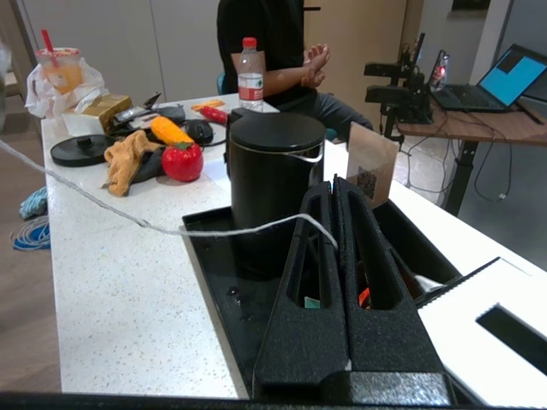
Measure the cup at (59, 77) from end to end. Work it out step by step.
Physical span ≈ 10.5 cm
Edge pixels: (57, 48), (61, 93)
Span in pixels = sqrt((61 - 57)^2 + (93 - 48)^2) = 45 px
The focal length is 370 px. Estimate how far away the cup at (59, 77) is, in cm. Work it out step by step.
Distance from the camera = focal length * physical span / span in pixels = 370 * 10.5 / 45 = 86.3 cm
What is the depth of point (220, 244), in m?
0.55
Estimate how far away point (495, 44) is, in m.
1.52
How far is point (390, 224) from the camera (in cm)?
45.3
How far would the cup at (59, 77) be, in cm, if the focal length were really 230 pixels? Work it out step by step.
Distance from the camera = focal length * physical span / span in pixels = 230 * 10.5 / 45 = 53.7 cm
